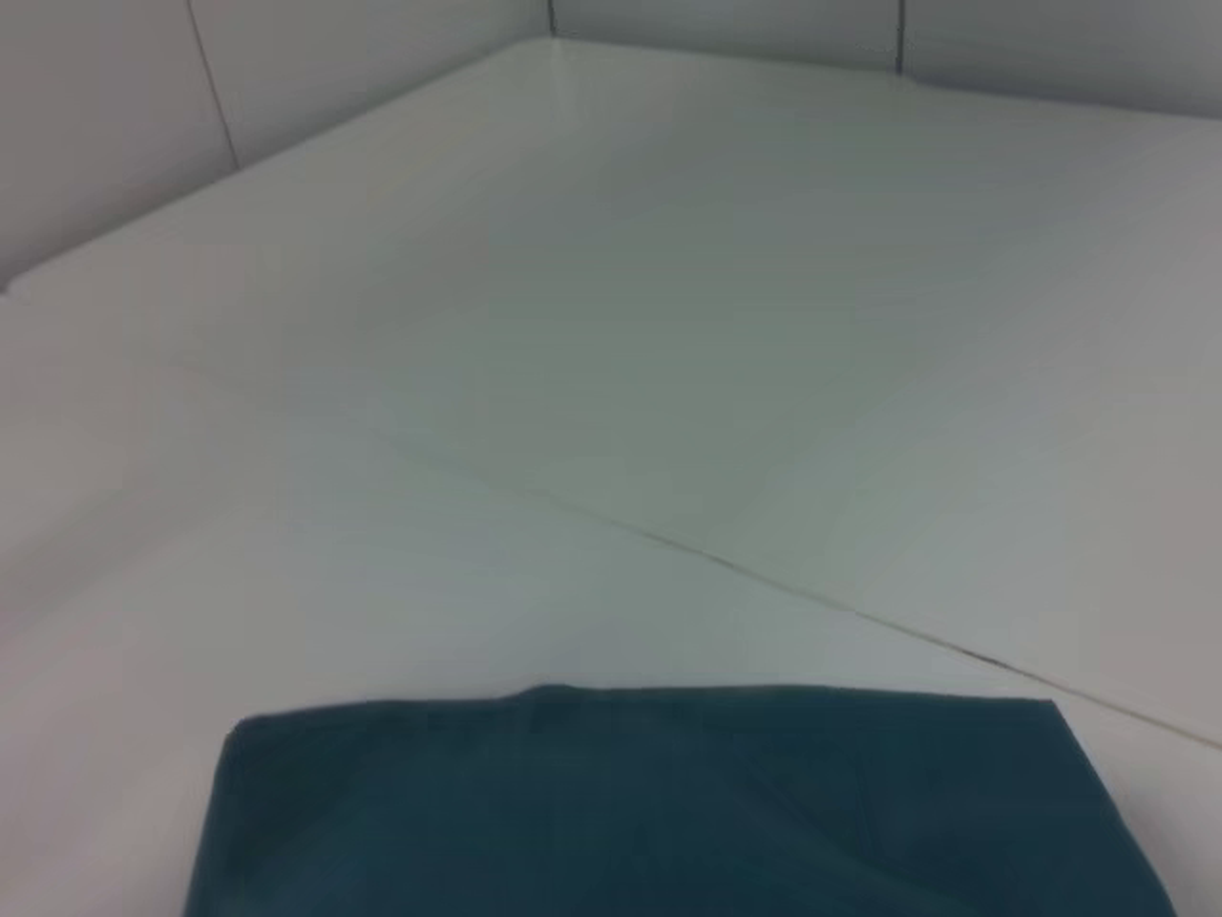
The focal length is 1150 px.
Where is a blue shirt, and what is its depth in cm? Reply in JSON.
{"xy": [669, 805], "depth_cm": 34.7}
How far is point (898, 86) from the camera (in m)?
0.950
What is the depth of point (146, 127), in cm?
86.0
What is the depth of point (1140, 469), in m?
0.508
